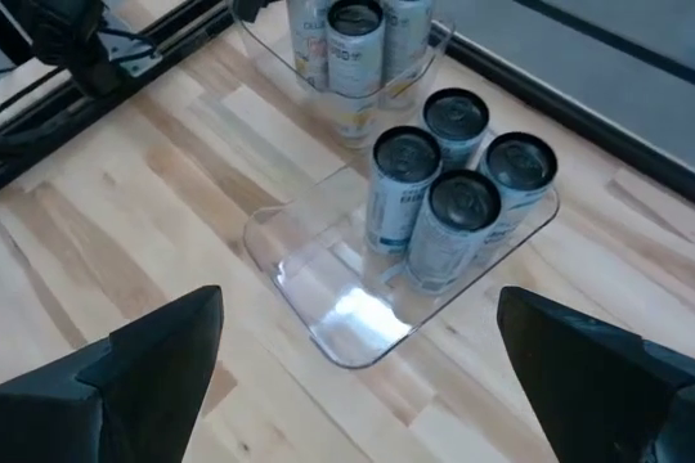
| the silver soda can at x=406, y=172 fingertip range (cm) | 23.5 |
